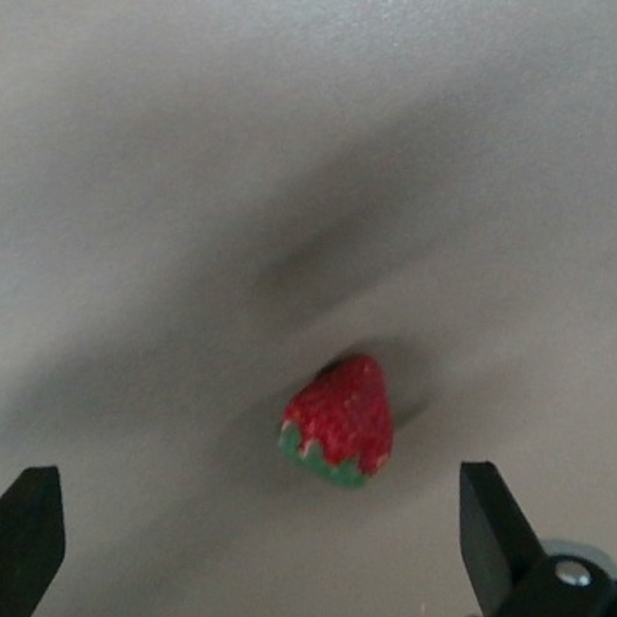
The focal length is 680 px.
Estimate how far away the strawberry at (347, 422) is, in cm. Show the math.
True size ≈ 3.2 cm
Opposite edges: (305, 465), (384, 386)
Size in pixels = √((384 − 305)² + (465 − 386)²) = 112 px
Depth = focal length × true size / size in pixels = 680 × 3.2 / 112 = 19.4 cm
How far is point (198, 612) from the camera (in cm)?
22.5
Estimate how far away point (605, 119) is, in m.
0.184
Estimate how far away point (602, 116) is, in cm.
18.4
